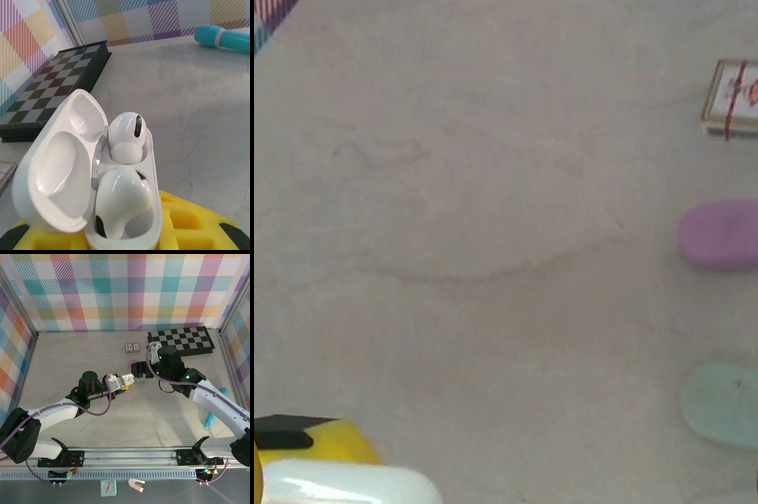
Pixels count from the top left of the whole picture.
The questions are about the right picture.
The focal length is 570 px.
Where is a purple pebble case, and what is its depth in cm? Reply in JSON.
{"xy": [729, 234], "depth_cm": 34.5}
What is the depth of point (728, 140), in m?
0.406
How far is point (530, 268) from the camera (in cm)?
41.2
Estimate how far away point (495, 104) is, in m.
0.504
